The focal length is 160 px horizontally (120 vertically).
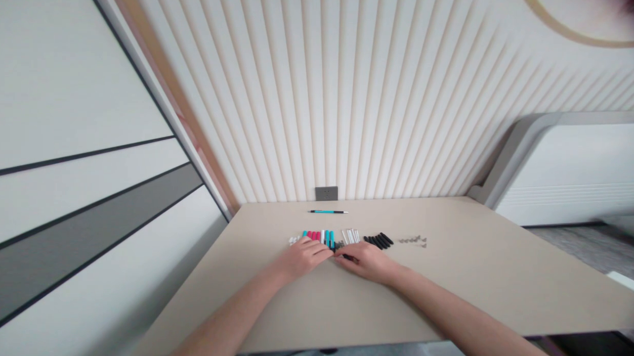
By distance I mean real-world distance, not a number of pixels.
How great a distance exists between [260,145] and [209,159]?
0.18m

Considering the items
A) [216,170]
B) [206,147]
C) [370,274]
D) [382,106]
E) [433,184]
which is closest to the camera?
[370,274]

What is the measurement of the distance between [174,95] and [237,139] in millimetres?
181

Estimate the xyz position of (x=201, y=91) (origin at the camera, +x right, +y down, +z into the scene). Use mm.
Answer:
(-282, -284, 406)

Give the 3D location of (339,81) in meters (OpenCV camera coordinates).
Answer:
(0.058, -0.323, 0.400)

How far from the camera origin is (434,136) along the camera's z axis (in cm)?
50.4

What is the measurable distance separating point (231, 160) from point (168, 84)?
0.28 metres

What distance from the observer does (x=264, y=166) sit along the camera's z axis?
560mm

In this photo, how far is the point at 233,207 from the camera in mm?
696

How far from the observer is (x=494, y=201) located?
23.24 inches

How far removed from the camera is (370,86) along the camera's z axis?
0.41 m

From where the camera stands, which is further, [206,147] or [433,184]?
[433,184]

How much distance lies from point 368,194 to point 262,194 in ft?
1.40

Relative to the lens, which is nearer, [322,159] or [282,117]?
[282,117]

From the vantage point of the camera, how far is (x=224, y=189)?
0.63 m

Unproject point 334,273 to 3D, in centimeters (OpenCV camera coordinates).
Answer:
(4.0, 28.1, 36.6)

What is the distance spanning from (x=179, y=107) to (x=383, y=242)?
720 millimetres

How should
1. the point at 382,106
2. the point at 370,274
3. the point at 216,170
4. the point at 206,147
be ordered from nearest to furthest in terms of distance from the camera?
the point at 370,274 → the point at 382,106 → the point at 206,147 → the point at 216,170

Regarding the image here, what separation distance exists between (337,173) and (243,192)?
37.5 cm

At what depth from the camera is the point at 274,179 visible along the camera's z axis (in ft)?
1.96

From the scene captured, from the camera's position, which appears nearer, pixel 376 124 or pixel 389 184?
pixel 376 124

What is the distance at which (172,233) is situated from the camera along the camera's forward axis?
53.5 cm

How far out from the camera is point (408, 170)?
588mm
